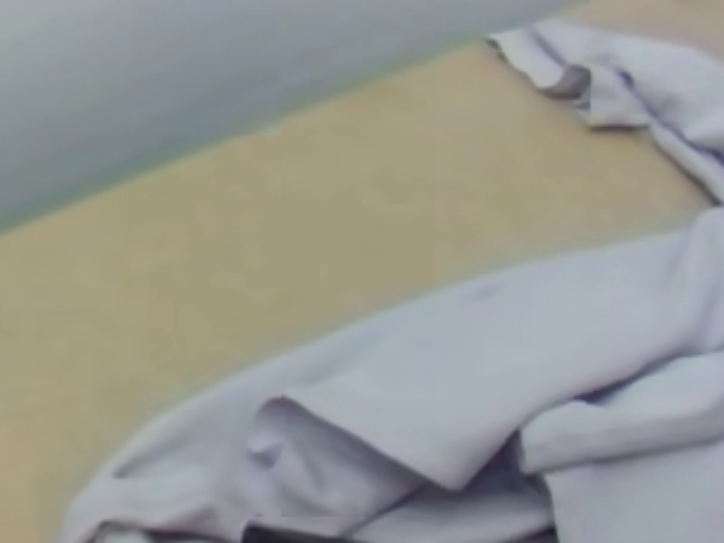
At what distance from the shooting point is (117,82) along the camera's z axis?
0.589 m

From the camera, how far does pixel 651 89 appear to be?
1.787 feet

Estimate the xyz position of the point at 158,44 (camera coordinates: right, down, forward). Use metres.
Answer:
(-0.144, -0.171, 0.590)

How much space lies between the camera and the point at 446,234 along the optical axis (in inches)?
18.08

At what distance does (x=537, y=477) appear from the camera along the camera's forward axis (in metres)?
0.341

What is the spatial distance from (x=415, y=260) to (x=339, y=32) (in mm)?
295

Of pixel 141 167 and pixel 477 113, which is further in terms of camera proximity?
pixel 141 167

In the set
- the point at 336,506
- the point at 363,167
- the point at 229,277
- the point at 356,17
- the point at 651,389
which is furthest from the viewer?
the point at 356,17

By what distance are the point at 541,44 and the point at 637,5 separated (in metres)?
0.119

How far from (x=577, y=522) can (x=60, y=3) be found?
1.514 feet

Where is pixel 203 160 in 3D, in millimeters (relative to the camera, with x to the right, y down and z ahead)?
(-100, -71, 518)

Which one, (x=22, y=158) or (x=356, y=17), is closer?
(x=22, y=158)

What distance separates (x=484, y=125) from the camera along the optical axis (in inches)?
20.79

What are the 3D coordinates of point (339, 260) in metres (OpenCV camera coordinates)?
(-0.012, -0.006, 0.448)

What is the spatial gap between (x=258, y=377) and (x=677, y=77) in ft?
1.248

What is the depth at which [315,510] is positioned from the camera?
12.84 inches

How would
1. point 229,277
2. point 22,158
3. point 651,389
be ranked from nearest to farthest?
point 651,389 < point 229,277 < point 22,158

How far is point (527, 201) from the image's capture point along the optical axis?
476 mm

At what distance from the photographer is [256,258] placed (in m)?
0.452

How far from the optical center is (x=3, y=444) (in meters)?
0.367

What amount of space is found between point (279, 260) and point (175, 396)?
10.1 cm

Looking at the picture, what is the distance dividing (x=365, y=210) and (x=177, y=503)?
212 millimetres

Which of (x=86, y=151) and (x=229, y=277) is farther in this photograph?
(x=86, y=151)
